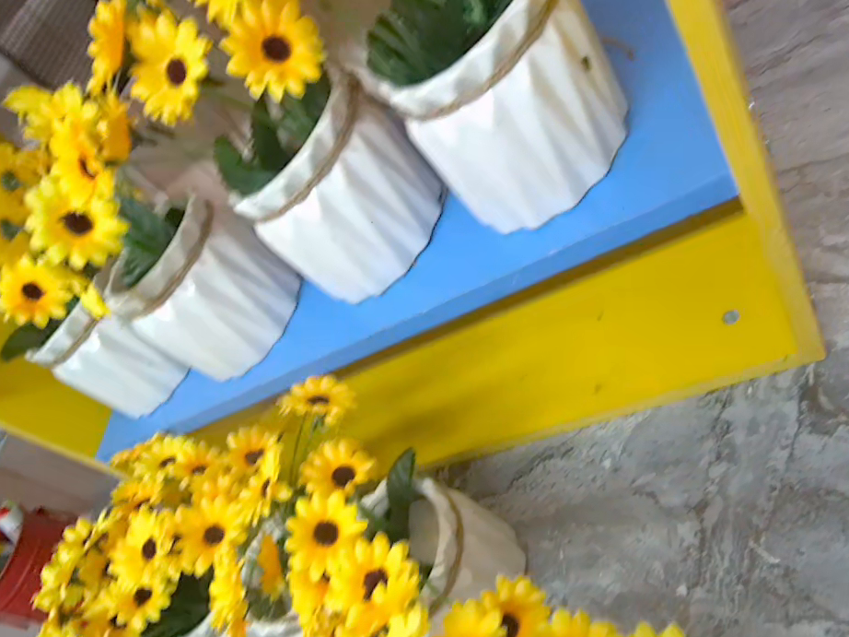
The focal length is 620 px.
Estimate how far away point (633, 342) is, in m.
0.41
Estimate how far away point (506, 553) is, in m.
0.37
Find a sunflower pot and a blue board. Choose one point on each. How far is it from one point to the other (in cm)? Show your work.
Sunflower pot: pixel (343, 211), depth ≈ 31.6 cm
Blue board: pixel (668, 181), depth ≈ 26.6 cm
Offset across the image ≈ 15.3 cm
Depth offset = 31.6 − 26.6 = 5.0 cm
Total distance = √(offset across the image² + depth offset²) = √(15.3² + 5.0²) = 16.1 cm
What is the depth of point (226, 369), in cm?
40.4
